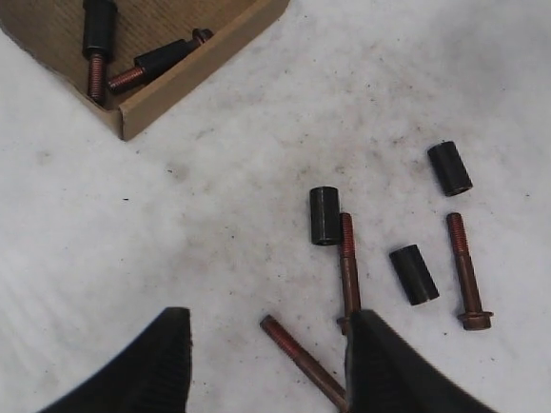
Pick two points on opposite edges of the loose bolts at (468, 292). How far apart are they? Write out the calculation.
Physical size ≈ 6.7 cm
Opposite edges: (447, 226), (480, 330)
Size in the image = √((480 - 447)² + (330 - 226)²) = 109 px
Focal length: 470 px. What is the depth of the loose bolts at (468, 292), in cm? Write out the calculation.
Distance = focal length × physical size / size in the image = 470 × 6.7 / 109 = 28.9 cm
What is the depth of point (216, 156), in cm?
29.3
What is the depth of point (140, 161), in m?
0.283
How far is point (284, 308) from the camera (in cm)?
27.2
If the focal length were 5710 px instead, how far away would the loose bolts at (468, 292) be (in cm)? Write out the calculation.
Distance = focal length × physical size / size in the image = 5710 × 6.7 / 109 = 351.0 cm
